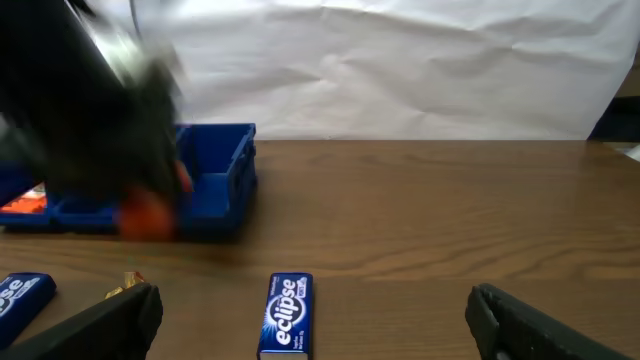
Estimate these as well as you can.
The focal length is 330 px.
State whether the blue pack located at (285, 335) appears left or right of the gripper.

left

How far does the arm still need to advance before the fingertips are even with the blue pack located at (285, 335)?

0.087 m

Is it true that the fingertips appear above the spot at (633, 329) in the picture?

yes

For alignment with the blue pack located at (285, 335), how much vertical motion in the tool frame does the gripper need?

down: 0.142 m

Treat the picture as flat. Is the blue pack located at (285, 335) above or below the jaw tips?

below

